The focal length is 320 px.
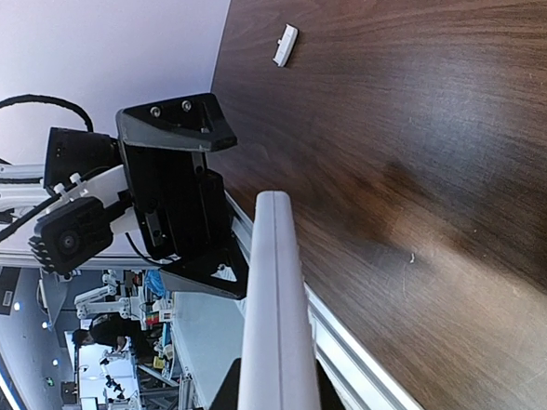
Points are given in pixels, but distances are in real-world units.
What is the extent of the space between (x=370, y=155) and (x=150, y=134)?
158mm

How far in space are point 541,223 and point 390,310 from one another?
121 mm

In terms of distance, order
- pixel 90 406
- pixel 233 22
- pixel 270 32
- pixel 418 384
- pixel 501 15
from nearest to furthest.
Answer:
pixel 501 15
pixel 418 384
pixel 270 32
pixel 233 22
pixel 90 406

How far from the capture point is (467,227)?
15.9 cm

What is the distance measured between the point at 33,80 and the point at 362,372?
720 mm

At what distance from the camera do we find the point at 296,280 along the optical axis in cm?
8.8

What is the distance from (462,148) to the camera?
16.2cm

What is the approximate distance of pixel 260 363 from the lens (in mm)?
60

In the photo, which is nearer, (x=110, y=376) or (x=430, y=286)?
(x=430, y=286)

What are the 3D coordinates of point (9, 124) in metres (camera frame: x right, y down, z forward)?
(-0.546, -0.168, 0.480)

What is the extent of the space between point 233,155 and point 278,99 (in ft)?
0.472

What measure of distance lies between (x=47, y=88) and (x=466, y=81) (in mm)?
684

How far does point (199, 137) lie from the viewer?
0.483 ft

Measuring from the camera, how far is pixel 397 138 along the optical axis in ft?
0.680

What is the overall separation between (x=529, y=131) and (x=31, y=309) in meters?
5.338

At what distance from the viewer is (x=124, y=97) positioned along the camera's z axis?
575mm

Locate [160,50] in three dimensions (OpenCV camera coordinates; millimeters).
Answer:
(-232, -317, 568)

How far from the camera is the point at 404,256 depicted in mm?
200

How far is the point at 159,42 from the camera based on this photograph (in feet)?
1.840

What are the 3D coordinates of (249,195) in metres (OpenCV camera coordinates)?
(-0.032, -0.012, 0.420)

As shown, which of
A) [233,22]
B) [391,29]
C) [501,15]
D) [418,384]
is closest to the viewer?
[501,15]

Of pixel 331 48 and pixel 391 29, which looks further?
pixel 331 48
